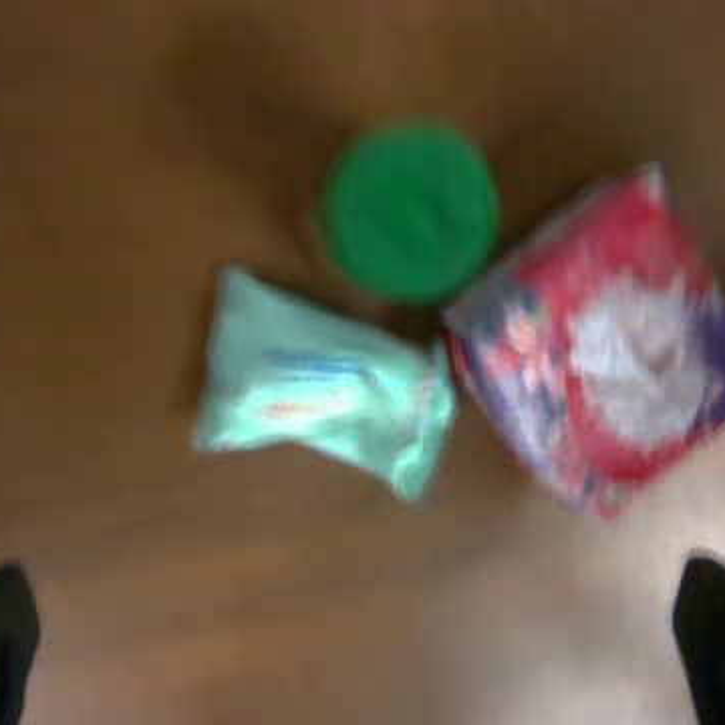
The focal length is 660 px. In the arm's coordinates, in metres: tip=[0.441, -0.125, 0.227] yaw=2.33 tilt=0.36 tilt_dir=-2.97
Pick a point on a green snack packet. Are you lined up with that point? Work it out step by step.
Green snack packet: at (325, 385)
Where the gripper would land: (268, 373)
Offset right in the image ≈ 0.025 m
Offset up in the image ≈ -0.007 m
Image right, in the arm's axes = (cos(yaw), sin(yaw)) = (cos(2.33), sin(2.33)) = (-0.688, 0.725)
Image up, in the arm's axes = (-sin(yaw), cos(yaw)) = (-0.725, -0.688)
Move = offset right * image right + offset up * image up = 0.025 * (-0.688, 0.725) + (-0.007) * (-0.725, -0.688) = (-0.012, 0.023) m
New position = tip + move = (0.441, -0.125) + (-0.012, 0.023) = (0.429, -0.102) m
Distance to move = sqrt((-0.012)^2 + 0.023^2) = 0.026 m
Lined up (within 0.02 m)? 0.026 >= 0.02, so no
